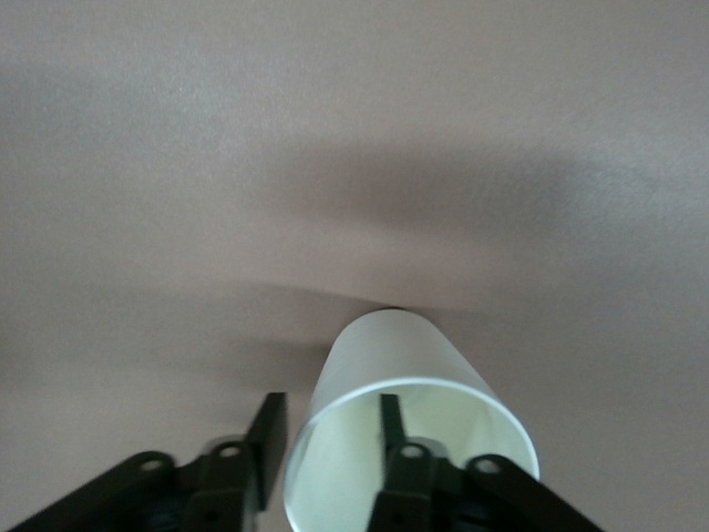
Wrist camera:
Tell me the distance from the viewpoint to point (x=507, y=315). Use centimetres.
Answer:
20.3 cm
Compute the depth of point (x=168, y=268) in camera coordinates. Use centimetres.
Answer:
19.4 cm
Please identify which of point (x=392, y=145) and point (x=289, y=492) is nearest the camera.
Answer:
point (x=289, y=492)
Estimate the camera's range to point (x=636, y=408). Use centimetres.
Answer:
21.8 cm
